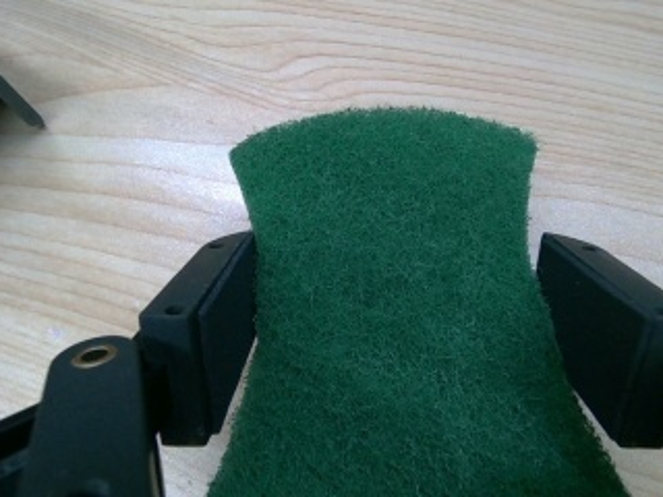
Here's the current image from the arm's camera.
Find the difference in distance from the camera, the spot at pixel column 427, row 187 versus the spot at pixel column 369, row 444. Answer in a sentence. Behind the spot at pixel column 369, row 444, at a greater camera distance, sits the spot at pixel column 427, row 187, by 2.0 centimeters.
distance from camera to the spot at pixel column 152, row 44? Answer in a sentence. By my estimate, the spot at pixel column 152, row 44 is 16.6 centimeters from the camera.
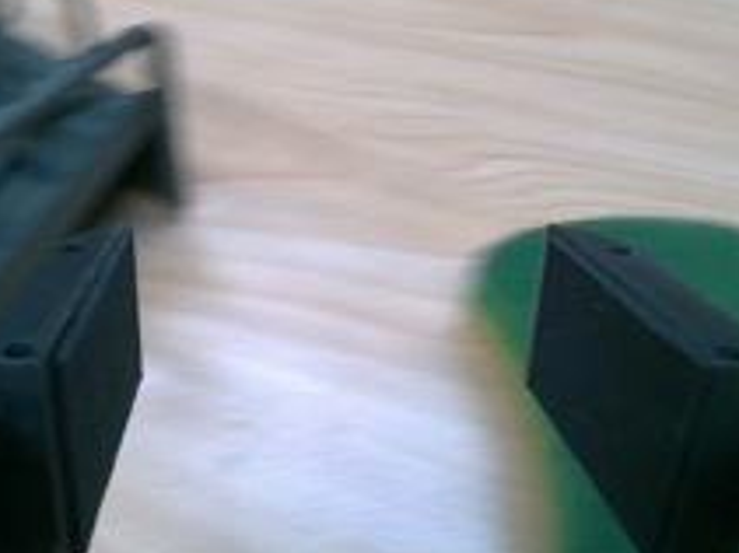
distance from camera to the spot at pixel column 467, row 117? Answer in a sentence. By my estimate, the spot at pixel column 467, row 117 is 23.2 centimeters from the camera.
